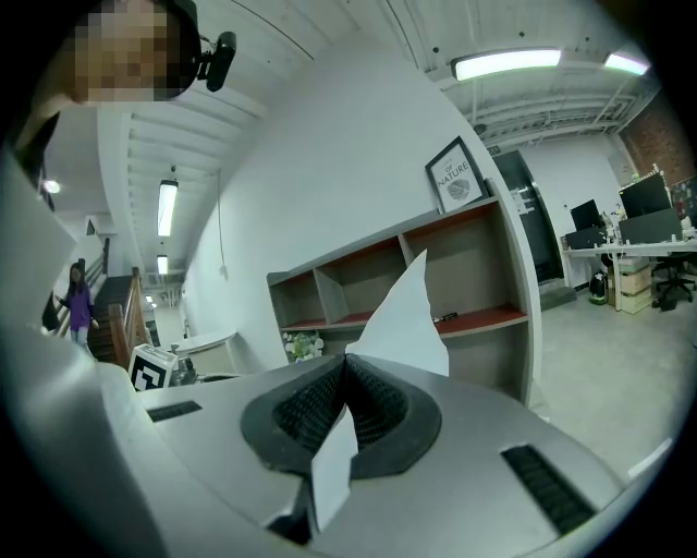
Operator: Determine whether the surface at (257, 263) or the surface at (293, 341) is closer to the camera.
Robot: surface at (293, 341)
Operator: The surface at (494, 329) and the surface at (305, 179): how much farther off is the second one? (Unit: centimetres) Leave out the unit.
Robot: 34.8
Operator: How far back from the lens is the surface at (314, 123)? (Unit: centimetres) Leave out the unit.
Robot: 68.5
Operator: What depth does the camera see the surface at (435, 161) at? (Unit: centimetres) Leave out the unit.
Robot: 41.3
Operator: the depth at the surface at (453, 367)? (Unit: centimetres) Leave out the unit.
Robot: 44.9
